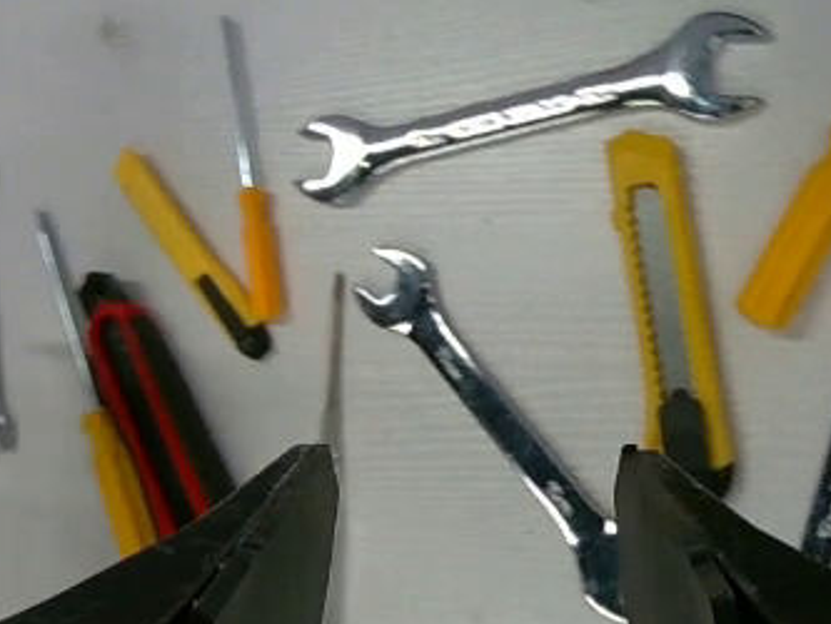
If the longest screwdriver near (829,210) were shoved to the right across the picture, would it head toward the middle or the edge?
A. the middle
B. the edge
B.
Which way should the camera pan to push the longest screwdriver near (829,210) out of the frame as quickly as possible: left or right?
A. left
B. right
A.
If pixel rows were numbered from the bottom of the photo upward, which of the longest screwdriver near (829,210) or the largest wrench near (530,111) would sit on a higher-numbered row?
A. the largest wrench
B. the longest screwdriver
A.
